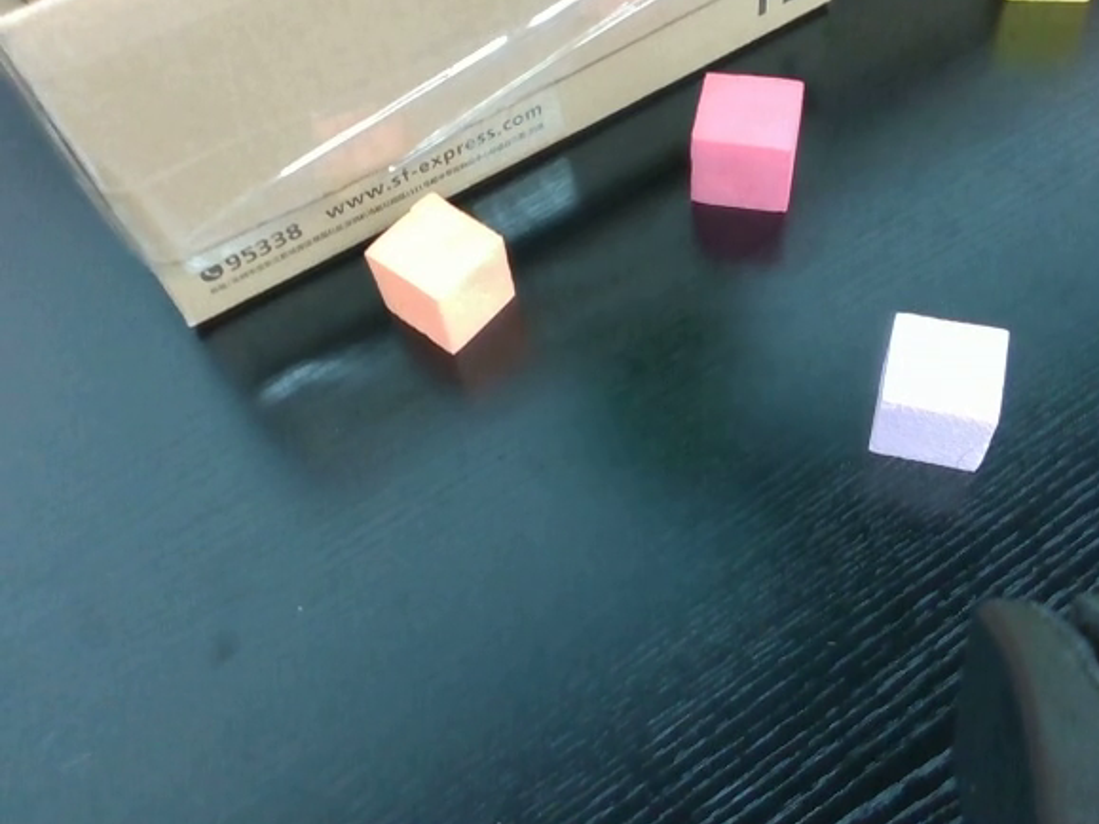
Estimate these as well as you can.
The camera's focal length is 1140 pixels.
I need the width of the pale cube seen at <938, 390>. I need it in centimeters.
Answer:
3.7 cm.
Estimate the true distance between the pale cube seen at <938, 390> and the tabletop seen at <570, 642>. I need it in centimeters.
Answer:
14.4 cm.
